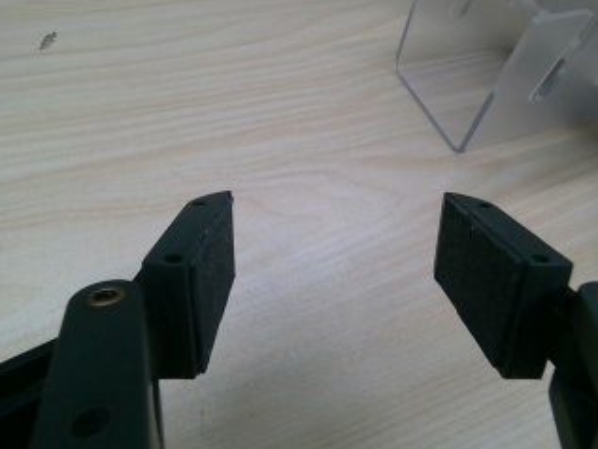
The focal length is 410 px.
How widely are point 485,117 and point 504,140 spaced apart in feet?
0.10

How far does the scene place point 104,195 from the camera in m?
0.17

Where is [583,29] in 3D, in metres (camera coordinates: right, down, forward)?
(0.106, -0.073, 0.148)

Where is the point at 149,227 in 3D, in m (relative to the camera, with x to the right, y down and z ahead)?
(-0.057, 0.001, 0.159)

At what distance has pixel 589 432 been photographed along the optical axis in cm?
6.1

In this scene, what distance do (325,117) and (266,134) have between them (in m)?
0.03

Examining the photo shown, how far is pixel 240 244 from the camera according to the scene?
158 millimetres

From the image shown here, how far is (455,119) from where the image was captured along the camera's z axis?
0.20m

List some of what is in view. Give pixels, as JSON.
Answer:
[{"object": "stand", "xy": [476, 102]}]

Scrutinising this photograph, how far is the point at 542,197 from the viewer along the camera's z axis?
0.597 feet

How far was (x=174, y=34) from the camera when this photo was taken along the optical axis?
8.84 inches

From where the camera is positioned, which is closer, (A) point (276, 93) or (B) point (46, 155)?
(B) point (46, 155)

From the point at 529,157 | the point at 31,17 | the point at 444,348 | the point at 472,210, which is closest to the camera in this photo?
the point at 472,210

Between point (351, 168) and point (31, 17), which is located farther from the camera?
point (31, 17)

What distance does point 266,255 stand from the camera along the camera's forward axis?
15.6 cm

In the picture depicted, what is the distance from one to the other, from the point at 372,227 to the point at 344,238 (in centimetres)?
1.3

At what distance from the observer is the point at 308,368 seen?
13.4 cm
